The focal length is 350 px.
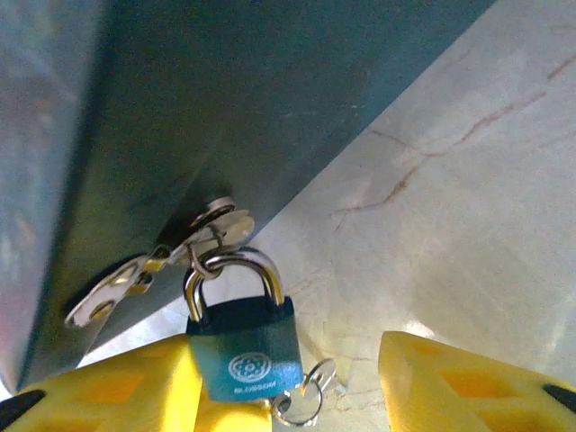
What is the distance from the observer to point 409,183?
0.284 feet

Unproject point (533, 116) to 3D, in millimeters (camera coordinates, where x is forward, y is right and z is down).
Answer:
(67, 48, -19)

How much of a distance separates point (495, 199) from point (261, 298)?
0.196 ft

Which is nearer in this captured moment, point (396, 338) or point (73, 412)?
point (73, 412)

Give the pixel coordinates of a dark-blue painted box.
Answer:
(225,108)

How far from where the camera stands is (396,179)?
8.8 cm

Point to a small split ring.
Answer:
(306, 396)

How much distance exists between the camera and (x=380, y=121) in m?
0.086

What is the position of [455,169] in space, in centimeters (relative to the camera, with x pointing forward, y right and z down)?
(7.9, 3.9, -1.1)

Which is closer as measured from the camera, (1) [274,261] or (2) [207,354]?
(2) [207,354]

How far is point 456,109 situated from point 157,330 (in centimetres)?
18.9

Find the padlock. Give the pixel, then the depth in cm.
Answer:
(241, 350), 8.3 cm

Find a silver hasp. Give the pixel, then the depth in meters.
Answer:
(211, 222), 0.073 meters

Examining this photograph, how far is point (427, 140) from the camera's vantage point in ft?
0.265

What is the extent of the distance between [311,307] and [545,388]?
7.1 cm

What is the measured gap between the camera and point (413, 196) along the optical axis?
0.087 metres

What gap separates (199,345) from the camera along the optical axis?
0.084 meters

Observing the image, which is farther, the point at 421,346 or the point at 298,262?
the point at 298,262

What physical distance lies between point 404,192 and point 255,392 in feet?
0.201

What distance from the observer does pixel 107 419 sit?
0.056m

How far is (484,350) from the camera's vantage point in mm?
89
